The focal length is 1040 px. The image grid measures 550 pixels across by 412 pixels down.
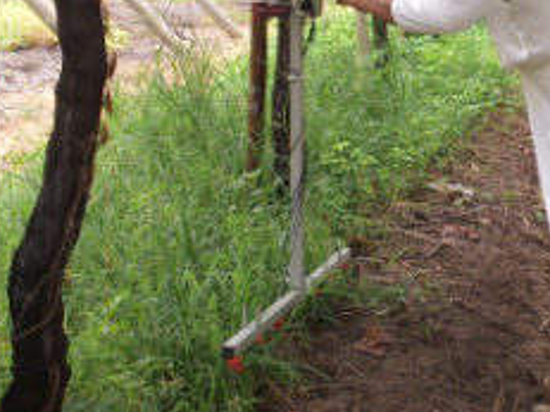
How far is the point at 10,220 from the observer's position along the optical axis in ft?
13.9

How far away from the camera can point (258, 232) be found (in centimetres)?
380

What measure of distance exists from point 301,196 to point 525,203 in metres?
2.24

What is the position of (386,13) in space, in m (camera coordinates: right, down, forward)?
(0.31, -0.55, 2.93)

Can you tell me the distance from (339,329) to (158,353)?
780 mm

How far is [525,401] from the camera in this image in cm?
346

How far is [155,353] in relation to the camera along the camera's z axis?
3111 millimetres

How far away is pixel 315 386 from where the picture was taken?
3.29 m

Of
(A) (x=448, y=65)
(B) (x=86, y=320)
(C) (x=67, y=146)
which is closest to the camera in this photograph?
(C) (x=67, y=146)

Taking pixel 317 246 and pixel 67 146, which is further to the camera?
pixel 317 246

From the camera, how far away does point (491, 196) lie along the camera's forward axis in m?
5.12

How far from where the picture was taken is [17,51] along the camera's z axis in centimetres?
1275

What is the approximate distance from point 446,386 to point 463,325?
18.1 inches

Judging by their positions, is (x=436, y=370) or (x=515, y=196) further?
(x=515, y=196)

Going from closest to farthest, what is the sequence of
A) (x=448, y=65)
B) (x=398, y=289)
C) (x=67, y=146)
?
1. (x=67, y=146)
2. (x=398, y=289)
3. (x=448, y=65)

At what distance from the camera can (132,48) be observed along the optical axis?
1419cm

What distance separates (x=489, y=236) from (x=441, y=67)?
3.60 m

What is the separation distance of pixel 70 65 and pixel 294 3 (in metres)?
1.09

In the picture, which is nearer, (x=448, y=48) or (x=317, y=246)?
(x=317, y=246)

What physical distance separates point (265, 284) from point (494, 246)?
1.37m

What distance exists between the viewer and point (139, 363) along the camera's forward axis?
112 inches

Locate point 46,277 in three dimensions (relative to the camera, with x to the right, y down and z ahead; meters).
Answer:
(-0.49, 0.15, 2.41)

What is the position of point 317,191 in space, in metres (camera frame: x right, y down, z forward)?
(0.18, -0.06, 4.40)
